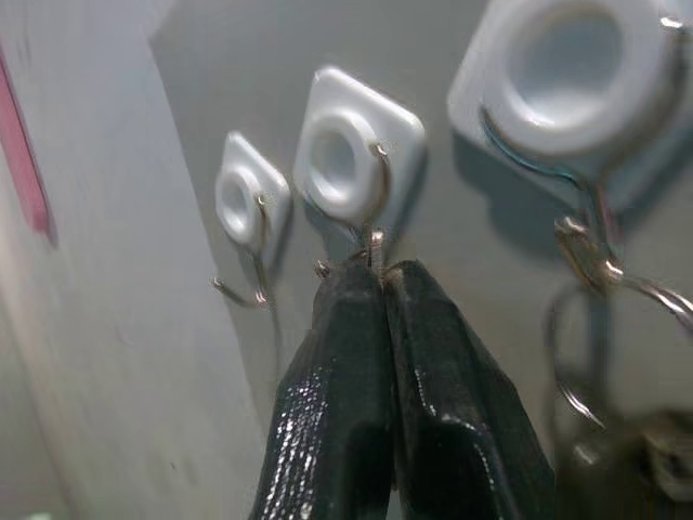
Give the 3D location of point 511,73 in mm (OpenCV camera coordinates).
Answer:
(33, -36, 86)

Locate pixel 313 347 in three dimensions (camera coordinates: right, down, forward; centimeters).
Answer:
(-0.5, 1.4, 6.8)

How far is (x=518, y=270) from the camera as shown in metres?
0.101

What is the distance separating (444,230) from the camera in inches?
4.59

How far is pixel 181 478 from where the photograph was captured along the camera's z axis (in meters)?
0.404

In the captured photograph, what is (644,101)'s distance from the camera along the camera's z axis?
0.238ft

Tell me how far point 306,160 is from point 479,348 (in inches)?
3.40

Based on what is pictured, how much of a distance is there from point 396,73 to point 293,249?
0.267ft

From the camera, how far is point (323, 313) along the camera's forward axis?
7.6 centimetres

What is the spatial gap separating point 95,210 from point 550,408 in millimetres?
370

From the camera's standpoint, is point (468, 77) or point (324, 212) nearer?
point (468, 77)

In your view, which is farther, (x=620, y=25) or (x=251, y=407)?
(x=251, y=407)

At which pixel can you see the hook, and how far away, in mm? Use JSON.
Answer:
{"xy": [343, 163], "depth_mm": 126}

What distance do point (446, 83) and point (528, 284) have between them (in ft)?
0.166

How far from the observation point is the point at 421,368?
63 mm

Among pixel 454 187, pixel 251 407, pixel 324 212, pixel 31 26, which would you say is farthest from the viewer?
pixel 31 26

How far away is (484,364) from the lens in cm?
6.7

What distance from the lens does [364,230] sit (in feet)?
0.429
